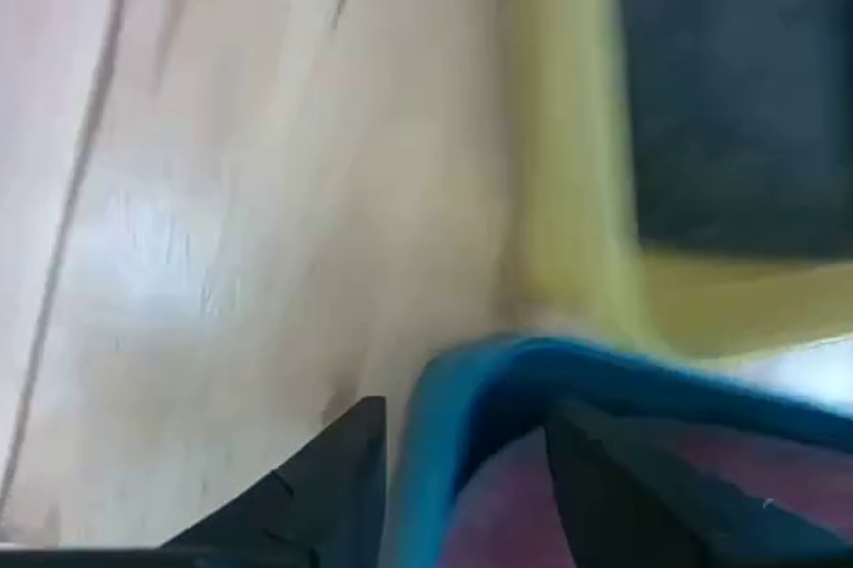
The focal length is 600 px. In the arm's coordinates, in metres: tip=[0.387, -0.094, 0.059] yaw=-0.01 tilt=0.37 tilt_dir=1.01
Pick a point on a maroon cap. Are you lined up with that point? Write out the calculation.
Maroon cap: pixel (499, 534)
Where the gripper would land: (413, 383)
Gap right in the picture ~ 0.014 m
Gap up in the picture ~ -0.032 m
Picture right, in the arm's axes = (cos(yaw), sin(yaw)) = (cos(-0.01), sin(-0.01)) = (1.000, -0.010)
Picture up, in the arm's axes = (-sin(yaw), cos(yaw)) = (0.010, 1.000)
Move = gap right * picture right + gap up * picture up = 0.014 * (1.000, -0.010) + (-0.032) * (0.010, 1.000) = (0.014, -0.032) m
Target = tip + move = (0.387, -0.094) + (0.014, -0.032) = (0.401, -0.126) m
Distance to move = sqrt(0.014**2 + (-0.032)**2) = 0.035 m
Lined up (within 0.02 m)? 0.035 >= 0.02, so no
